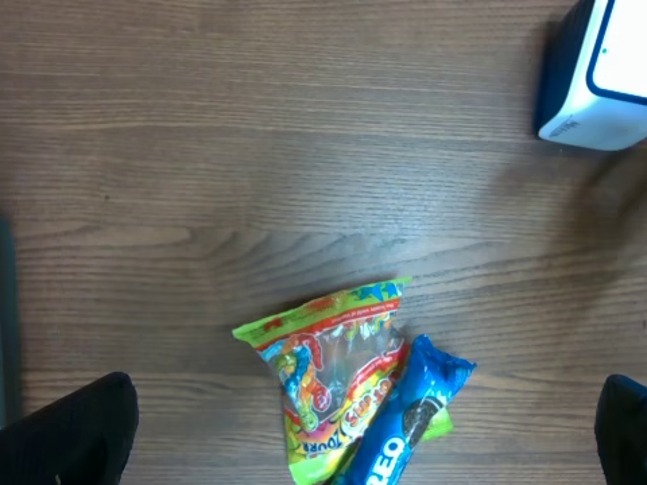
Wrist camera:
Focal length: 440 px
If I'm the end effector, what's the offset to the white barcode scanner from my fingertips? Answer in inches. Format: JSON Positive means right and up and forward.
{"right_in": 7.9, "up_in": 2.4, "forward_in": 11.9}

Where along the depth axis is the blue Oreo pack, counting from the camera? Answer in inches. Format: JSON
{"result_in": 13.3}

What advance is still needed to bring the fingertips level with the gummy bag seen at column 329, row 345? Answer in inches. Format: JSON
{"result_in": 7.5}

